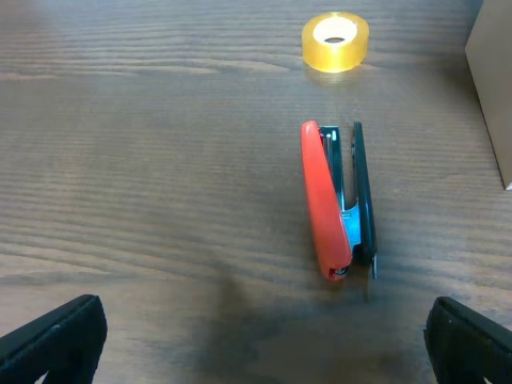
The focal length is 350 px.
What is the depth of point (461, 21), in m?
0.291
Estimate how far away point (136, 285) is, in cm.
20.3
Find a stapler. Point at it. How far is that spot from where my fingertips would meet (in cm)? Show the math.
Where the fingertips would meet: at (259, 315), depth ≈ 9.5 cm
Stapler: at (341, 224), depth ≈ 18.1 cm
Forward = object depth − fingertip depth = 18.1 − 9.5 = 8.6 cm
Right of the fingertips ≈ 4.2 cm
Down from the fingertips ≈ -1.7 cm
Straight-line distance = √(forward² + right² + down²) = √(8.6² + 4.2² + (-1.7)²) = 9.7 cm
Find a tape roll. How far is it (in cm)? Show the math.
Pixel: (337, 31)
Edge pixels: (302, 42), (367, 42)
Size in pixels = 367 − 302 = 65 px
Real size ≈ 5.0 cm
Distance from the camera = focal length × real size / size in pixels = 350 × 5.0 / 65 = 26.9 cm
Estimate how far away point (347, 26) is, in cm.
27.4
